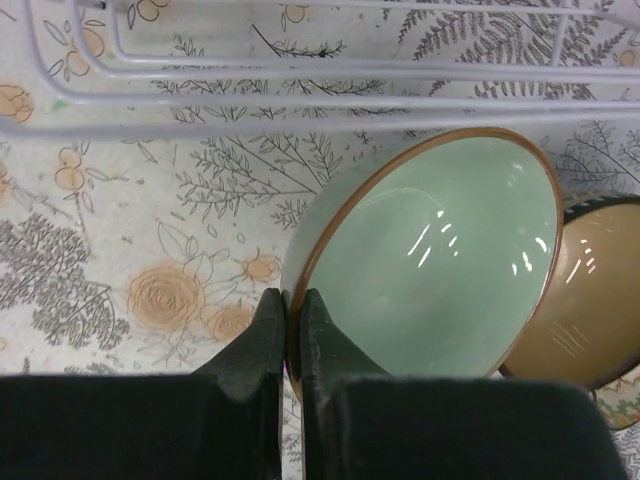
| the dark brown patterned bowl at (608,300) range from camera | 24.4 cm |
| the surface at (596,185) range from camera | 26.5 cm |
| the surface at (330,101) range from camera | 21.1 cm |
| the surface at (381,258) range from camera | 17.1 cm |
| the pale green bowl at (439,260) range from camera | 17.9 cm |
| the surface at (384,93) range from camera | 21.6 cm |
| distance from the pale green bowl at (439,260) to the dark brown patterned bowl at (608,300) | 13.0 cm |
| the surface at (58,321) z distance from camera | 22.1 cm |
